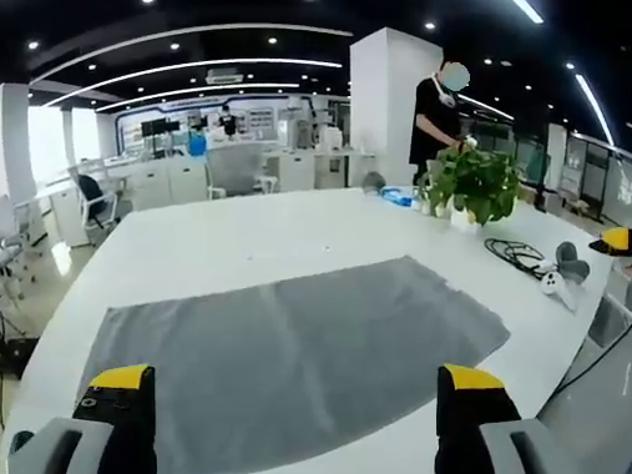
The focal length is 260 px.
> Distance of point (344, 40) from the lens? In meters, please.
3.755
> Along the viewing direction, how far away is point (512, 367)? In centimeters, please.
29.9
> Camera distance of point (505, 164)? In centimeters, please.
68.7
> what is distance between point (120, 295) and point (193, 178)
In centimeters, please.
228.1
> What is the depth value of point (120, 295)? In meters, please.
0.446
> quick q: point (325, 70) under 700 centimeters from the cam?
Yes
